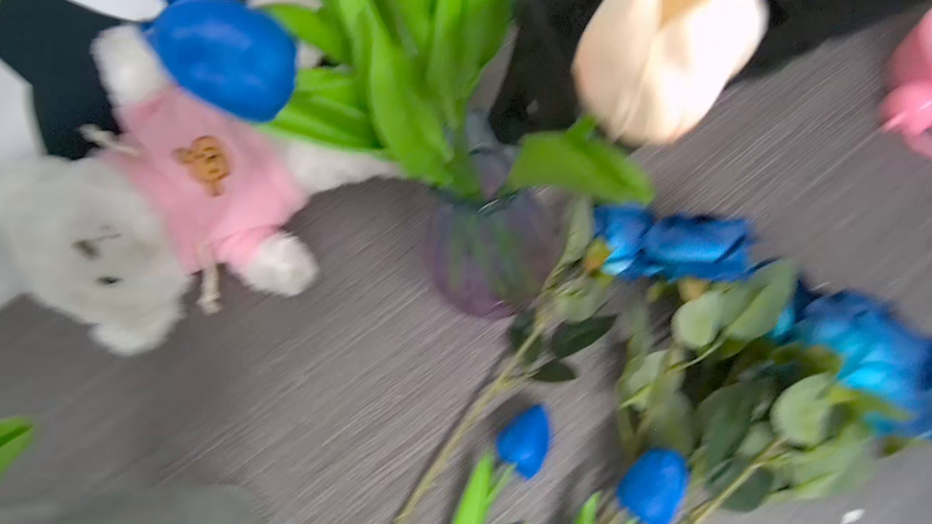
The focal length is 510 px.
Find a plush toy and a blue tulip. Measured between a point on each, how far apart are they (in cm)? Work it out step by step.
Plush toy: at (189, 191), depth: about 36.9 cm
Blue tulip: at (657, 480), depth: about 29.0 cm
Gap across the image: about 35.2 cm
Depth gap = 36.9 - 29.0 = 7.9 cm
Distance = sqrt(gap across the image^2 + depth gap^2) = sqrt(35.2^2 + 7.9^2) = 36.1 cm
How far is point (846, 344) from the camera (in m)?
0.27
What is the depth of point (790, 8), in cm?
13.3
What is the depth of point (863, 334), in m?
0.27
